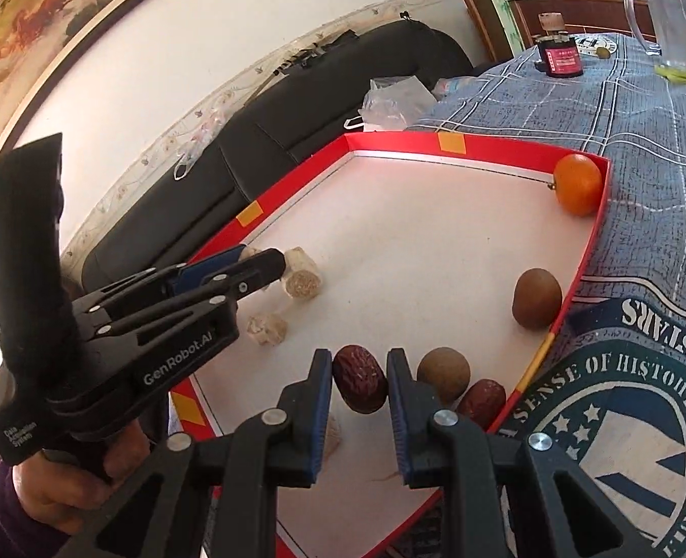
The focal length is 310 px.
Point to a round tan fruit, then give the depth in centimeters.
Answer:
(445, 370), 11.1 centimeters

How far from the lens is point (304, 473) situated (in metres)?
0.062

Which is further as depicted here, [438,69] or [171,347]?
[438,69]

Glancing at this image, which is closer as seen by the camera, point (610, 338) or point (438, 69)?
point (610, 338)

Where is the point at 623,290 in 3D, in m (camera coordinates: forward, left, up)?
(0.097, -0.124, -0.005)

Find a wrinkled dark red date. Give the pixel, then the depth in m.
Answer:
(360, 385), 0.108 m

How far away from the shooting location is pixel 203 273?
17.3cm

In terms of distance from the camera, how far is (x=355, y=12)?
97.7cm

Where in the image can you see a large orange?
[576,184]

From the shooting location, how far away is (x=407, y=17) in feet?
2.961

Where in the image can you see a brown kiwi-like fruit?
(537, 298)

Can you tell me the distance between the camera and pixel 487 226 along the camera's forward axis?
168 mm

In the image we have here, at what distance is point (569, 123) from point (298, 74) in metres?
1.000

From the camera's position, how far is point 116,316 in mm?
137

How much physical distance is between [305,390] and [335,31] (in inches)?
55.22

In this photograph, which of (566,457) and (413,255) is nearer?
(566,457)

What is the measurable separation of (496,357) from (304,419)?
0.282 ft

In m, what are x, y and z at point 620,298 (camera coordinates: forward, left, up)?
(0.096, -0.120, -0.008)

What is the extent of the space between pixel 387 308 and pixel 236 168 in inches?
36.86

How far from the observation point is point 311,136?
0.957 m

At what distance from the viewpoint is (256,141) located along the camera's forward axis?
0.931 meters
